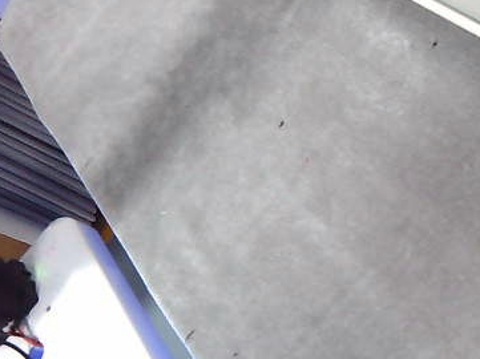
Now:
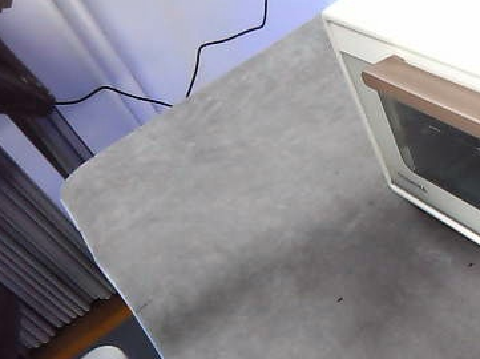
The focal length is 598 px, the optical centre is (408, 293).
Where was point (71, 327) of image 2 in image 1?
hidden
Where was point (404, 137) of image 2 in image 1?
out of view
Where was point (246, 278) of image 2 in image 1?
[180, 113]
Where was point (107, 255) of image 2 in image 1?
[46, 110]
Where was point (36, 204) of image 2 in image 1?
hidden
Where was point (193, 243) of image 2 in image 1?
[124, 78]
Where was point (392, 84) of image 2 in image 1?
out of view
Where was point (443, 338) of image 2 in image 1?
[402, 159]
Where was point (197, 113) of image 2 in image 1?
out of view
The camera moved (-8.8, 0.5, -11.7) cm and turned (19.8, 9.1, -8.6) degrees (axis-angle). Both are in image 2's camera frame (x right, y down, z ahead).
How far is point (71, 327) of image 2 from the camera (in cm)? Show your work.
Same point in image 1: hidden, so can't triangulate
Depth ≈ 181.4 cm
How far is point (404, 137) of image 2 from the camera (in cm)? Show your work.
Same point in image 1: out of view, so can't triangulate
Depth ≈ 49.9 cm
